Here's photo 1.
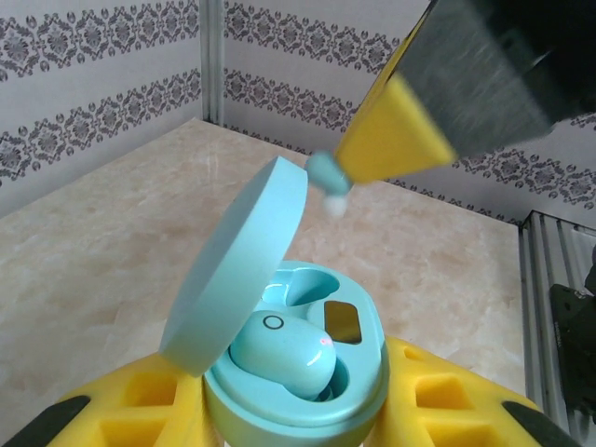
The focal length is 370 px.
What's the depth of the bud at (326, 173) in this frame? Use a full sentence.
The bud at (326, 173) lies at roughly 141mm from the camera.
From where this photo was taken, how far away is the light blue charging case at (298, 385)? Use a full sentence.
Along the camera's viewing axis, the light blue charging case at (298, 385) is 65mm out.
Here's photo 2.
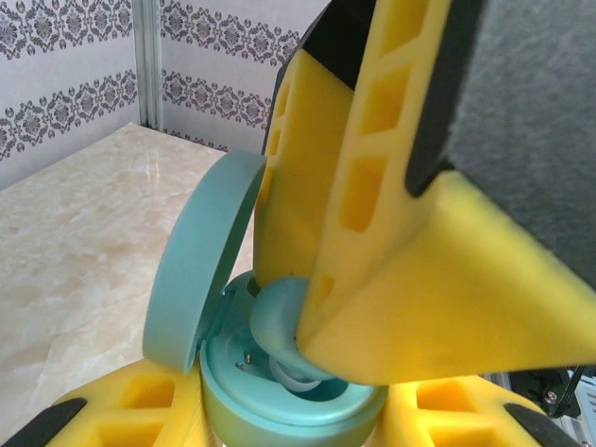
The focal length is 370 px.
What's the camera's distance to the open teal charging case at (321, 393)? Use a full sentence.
From the look of it, the open teal charging case at (321, 393) is 67mm from the camera.
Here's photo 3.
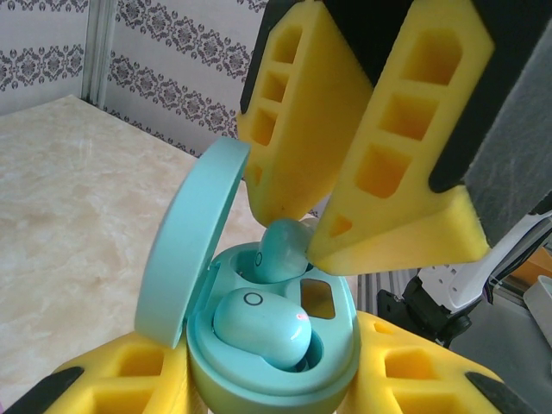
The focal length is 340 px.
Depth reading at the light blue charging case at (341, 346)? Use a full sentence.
The z-distance from the camera to the light blue charging case at (341, 346) is 74mm.
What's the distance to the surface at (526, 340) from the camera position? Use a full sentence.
From the look of it, the surface at (526, 340) is 687mm from the camera.
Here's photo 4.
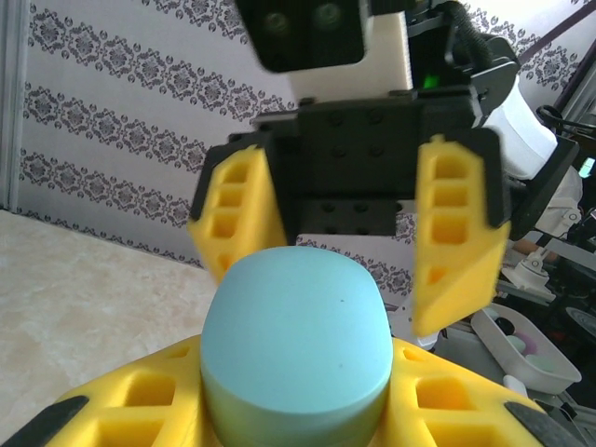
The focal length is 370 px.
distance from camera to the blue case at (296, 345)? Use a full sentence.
The z-distance from the camera to the blue case at (296, 345) is 68mm.
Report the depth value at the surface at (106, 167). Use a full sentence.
The surface at (106, 167) lies at roughly 746mm from the camera.
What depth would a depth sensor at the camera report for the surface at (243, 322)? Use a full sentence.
The surface at (243, 322) lies at roughly 74mm from the camera.
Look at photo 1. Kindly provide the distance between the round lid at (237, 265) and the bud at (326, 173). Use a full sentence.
Measured point to point, the round lid at (237, 265) and the bud at (326, 173) are 89mm apart.
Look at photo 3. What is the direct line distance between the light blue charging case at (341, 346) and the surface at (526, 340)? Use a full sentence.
The distance of the light blue charging case at (341, 346) from the surface at (526, 340) is about 831mm.
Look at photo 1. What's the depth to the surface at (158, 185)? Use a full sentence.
The distance from the camera to the surface at (158, 185) comes out to 623mm.
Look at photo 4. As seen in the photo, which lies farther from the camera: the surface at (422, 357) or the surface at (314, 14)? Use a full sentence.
Measured from the camera, the farther of the surface at (422, 357) and the surface at (314, 14) is the surface at (314, 14).
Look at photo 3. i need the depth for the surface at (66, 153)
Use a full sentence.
The distance from the camera to the surface at (66, 153) is 583mm.
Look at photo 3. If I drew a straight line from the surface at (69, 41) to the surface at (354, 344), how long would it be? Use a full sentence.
A string stretched from the surface at (69, 41) to the surface at (354, 344) would measure 820mm.
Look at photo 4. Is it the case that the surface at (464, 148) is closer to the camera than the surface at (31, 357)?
Yes.
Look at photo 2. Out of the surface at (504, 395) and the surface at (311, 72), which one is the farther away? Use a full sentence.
Given the surface at (504, 395) and the surface at (311, 72), the farther one from the lens is the surface at (311, 72).
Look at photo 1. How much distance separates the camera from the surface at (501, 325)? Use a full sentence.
The depth of the surface at (501, 325) is 469mm.
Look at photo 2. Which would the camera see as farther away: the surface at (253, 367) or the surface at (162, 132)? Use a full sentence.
Of the surface at (253, 367) and the surface at (162, 132), the camera is farther from the surface at (162, 132).
